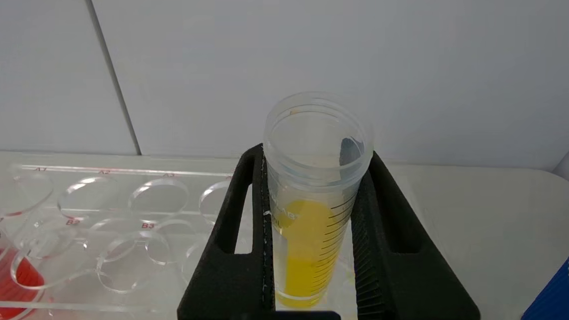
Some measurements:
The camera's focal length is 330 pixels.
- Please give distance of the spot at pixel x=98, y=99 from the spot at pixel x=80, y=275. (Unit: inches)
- roughly 5.7in
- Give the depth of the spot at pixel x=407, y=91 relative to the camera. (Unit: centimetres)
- roughly 26.6cm
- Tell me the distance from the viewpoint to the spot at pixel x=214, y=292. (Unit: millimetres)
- roughly 76mm
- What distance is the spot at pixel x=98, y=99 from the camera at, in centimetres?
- roughly 27.0cm
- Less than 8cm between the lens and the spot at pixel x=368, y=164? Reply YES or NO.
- NO
